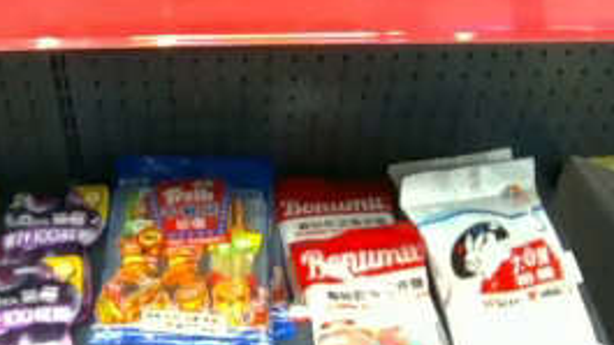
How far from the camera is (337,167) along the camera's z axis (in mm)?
844

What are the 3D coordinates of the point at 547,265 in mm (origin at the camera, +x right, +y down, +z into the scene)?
(215, 87, 721)

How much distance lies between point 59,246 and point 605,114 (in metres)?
0.583

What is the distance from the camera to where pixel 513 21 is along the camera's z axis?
0.369m

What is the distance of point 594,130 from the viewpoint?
0.860 metres

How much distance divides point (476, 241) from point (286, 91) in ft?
0.766

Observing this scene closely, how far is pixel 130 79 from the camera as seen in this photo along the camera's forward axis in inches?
28.91

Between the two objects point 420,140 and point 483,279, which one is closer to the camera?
point 483,279

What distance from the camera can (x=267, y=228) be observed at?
29.06 inches

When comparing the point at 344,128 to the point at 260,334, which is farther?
the point at 344,128

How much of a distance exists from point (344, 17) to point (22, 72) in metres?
0.467

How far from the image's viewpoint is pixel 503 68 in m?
0.786

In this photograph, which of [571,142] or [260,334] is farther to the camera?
[571,142]

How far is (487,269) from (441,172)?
104 mm

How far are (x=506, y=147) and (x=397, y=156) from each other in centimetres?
11.8

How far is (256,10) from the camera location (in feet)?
1.147

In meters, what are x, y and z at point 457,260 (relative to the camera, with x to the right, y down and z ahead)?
(0.133, 0.082, 0.710)

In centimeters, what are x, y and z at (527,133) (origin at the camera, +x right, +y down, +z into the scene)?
(22.9, -3.9, 85.0)

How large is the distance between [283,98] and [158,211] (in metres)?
0.171

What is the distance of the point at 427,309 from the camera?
680 mm

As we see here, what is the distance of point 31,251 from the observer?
0.709m
